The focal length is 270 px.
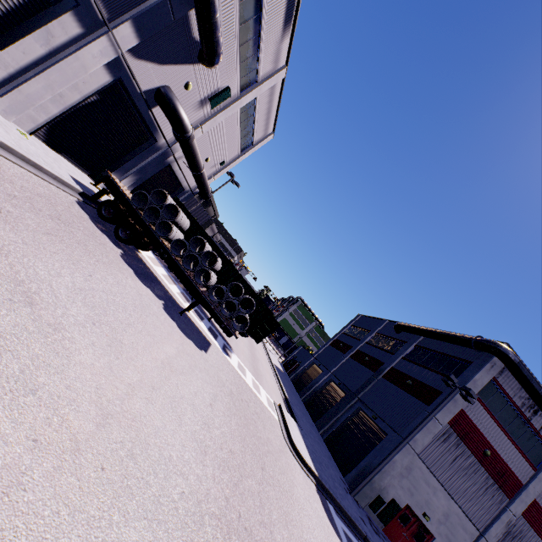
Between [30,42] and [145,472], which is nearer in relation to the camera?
[145,472]

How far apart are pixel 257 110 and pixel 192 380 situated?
2081 cm

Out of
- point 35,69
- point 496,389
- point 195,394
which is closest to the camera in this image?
point 195,394

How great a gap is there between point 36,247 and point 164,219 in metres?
6.97

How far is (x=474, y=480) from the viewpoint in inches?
727

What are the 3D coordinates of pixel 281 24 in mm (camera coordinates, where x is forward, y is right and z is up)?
(15516, 606, 14085)

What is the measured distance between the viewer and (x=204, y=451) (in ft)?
20.5

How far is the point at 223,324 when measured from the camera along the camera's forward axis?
1332 centimetres

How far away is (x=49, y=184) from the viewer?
9898 millimetres

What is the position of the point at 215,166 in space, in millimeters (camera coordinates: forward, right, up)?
(24844, -5085, 9588)

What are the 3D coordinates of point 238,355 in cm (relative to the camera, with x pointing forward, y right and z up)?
(1881, -226, -585)

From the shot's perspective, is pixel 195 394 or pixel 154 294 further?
pixel 154 294

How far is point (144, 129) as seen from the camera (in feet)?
51.0

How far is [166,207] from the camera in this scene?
13.1 m

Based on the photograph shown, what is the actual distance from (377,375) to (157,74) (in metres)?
28.5

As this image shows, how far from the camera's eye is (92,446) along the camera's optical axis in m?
3.81

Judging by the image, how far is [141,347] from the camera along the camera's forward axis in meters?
7.15

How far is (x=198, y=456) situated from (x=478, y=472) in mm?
22450

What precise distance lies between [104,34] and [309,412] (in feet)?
110

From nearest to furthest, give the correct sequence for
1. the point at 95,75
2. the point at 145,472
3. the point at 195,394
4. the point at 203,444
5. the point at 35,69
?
the point at 145,472, the point at 203,444, the point at 195,394, the point at 35,69, the point at 95,75

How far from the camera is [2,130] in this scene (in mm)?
8672

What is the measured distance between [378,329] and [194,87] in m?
32.2
